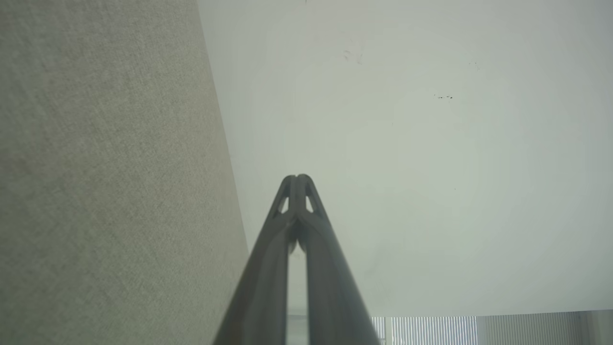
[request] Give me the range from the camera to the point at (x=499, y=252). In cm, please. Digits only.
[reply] 85.4
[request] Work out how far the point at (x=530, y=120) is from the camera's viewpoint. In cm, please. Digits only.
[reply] 60.6
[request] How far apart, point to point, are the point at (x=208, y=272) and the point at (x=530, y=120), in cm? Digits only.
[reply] 84.2
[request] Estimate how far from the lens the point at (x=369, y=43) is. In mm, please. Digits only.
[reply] 513
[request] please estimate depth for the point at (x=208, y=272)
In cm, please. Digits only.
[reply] 32.4
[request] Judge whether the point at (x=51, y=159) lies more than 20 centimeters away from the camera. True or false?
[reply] False.
